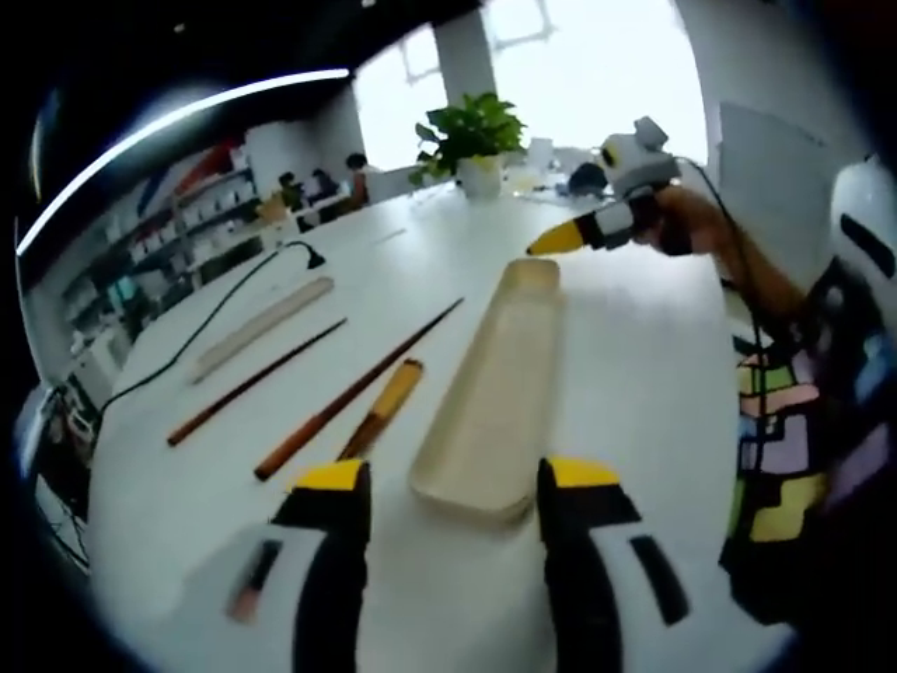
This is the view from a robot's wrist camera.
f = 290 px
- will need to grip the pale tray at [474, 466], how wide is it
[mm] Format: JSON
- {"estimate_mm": 61}
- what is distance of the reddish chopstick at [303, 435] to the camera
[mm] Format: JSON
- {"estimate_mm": 158}
